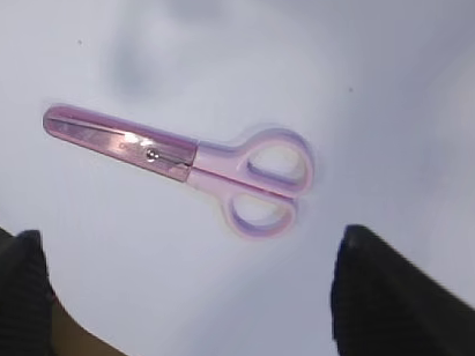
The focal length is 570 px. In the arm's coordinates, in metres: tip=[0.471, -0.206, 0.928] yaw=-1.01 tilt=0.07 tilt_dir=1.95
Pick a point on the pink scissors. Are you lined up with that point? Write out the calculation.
Pink scissors: pixel (186, 160)
Going straight down, the gripper lands at: (202, 60)
Offset right in the picture ≈ -0.006 m
Offset up in the picture ≈ -0.043 m
Picture right, in the arm's axes = (cos(yaw), sin(yaw)) = (cos(-1.01), sin(-1.01)) = (0.532, -0.847)
Picture up, in the arm's axes = (-sin(yaw), cos(yaw)) = (0.847, 0.532)
Move = offset right · picture right + offset up · picture up = -0.006 · (0.532, -0.847) + (-0.043) · (0.847, 0.532) = (-0.040, -0.018) m
Goal = tip + move = (0.471, -0.206) + (-0.040, -0.018) = (0.431, -0.224) m
Length of the move = √((-0.040)² + (-0.018)²) = 0.044 m
Lined up (within 0.02 m)? 0.044 ≥ 0.02, so no
